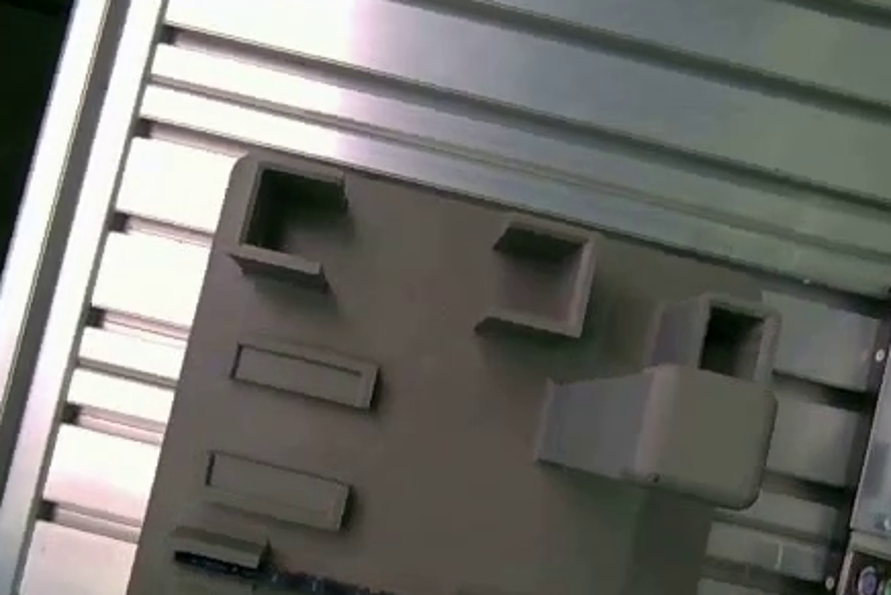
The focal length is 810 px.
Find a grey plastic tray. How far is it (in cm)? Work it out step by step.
Pixel: (462, 418)
Edges: (175, 403), (705, 531)
Span in the image = sqrt((705 - 175)^2 + (531 - 403)^2) = 545 px
Real span ≈ 21.5 cm
Distance from the camera = focal length * real span / span in the image = 810 * 21.5 / 545 = 32.0 cm
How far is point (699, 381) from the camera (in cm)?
18.1
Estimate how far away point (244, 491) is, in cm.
30.6
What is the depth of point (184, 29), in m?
0.329
